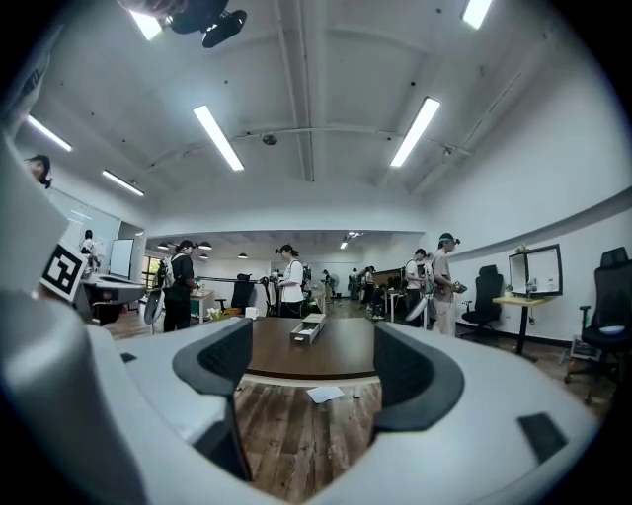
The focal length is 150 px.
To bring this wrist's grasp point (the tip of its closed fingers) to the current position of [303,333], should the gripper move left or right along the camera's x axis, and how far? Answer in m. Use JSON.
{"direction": "left", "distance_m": 0.048}

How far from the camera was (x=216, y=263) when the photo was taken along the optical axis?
514.1cm

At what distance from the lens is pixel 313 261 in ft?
18.105

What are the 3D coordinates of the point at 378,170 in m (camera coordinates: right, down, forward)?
(1.456, -1.795, 2.985)

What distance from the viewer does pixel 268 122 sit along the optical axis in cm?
199.0

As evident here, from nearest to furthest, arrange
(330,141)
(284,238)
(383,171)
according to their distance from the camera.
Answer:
(330,141)
(383,171)
(284,238)

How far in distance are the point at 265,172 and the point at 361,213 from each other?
2.500 meters

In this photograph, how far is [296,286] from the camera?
208.9cm

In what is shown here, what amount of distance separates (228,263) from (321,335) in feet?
17.919

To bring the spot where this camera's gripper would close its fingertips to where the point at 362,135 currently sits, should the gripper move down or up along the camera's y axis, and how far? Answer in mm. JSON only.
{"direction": "up", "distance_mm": 2042}

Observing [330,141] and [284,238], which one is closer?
[330,141]

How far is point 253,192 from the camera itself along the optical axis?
335.7 cm

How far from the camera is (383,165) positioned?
9.162 feet

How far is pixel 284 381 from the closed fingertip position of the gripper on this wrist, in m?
0.505

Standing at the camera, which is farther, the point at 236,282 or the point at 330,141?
the point at 236,282

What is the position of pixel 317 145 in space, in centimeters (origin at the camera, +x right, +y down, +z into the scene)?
(5.4, -184.6, 232.8)

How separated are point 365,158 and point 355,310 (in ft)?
15.327

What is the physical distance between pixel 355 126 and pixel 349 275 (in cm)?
455.2

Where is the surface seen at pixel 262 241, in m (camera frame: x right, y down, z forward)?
(-1.916, -0.296, 5.277)

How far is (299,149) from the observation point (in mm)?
2442

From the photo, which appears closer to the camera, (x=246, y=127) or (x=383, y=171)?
(x=246, y=127)

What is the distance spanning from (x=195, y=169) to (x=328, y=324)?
4448 millimetres

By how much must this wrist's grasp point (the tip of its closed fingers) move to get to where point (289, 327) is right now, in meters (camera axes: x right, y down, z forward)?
(-0.161, 0.487, 0.833)

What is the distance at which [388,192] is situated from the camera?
3.260m

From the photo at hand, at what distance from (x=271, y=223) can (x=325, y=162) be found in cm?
178.3

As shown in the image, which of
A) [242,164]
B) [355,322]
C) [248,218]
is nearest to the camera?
[355,322]

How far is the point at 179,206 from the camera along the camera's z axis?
3.391 meters
